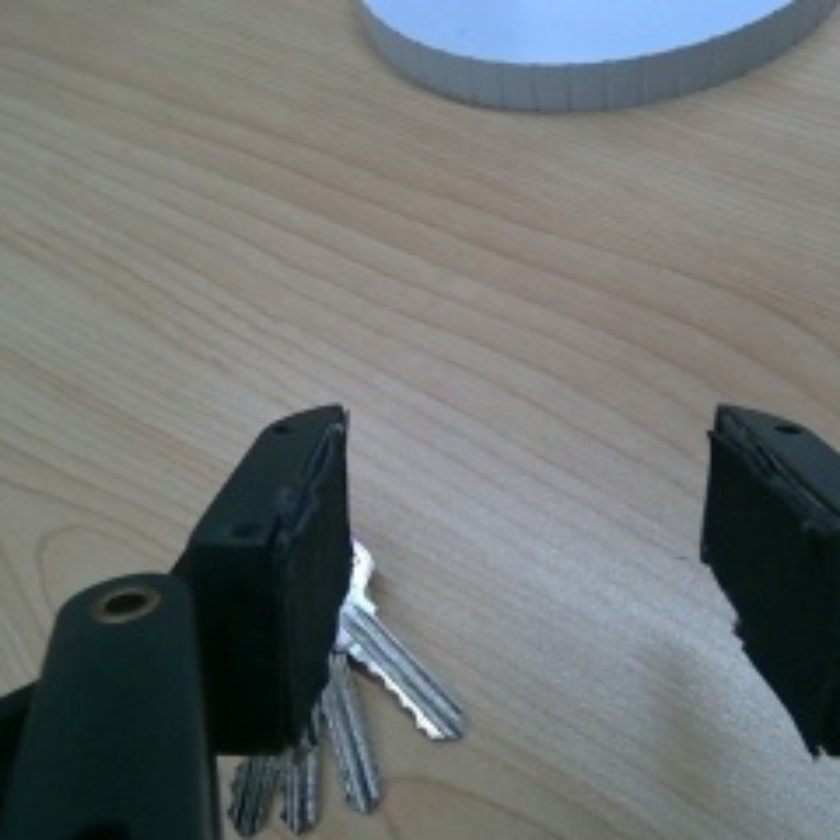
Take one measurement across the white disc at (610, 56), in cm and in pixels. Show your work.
True size ~ 11.7 cm
Endpoints: (386, 56), (771, 56)
Size in pixels = 771 - 386 = 385 px
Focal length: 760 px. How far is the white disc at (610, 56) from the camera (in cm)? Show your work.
Distance = focal length * true size / size in pixels = 760 * 11.7 / 385 = 23.1 cm
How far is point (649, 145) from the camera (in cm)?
21.2
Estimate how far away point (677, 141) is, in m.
0.21
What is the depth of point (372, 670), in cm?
14.6
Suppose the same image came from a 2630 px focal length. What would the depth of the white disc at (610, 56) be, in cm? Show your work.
Distance = focal length * true size / size in pixels = 2630 * 11.7 / 385 = 79.9 cm
